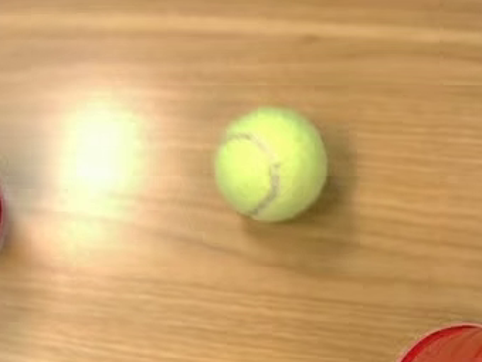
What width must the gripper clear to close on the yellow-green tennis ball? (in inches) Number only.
2.5
